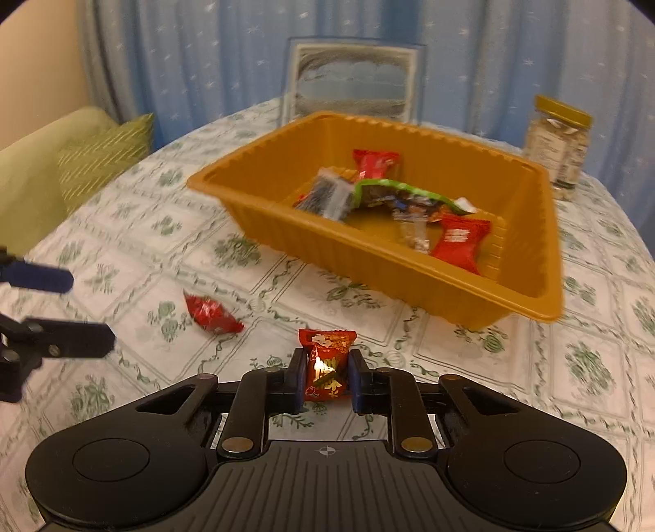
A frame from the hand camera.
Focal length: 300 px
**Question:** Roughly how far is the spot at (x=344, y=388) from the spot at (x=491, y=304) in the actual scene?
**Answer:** 3.6 inches

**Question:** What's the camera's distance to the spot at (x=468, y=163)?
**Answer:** 10.6 inches

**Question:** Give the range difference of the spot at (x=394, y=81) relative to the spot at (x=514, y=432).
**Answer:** 12.6 inches

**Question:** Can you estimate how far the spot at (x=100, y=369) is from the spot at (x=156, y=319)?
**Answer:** 2.3 inches

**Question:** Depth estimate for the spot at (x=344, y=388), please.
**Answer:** 5.2 inches

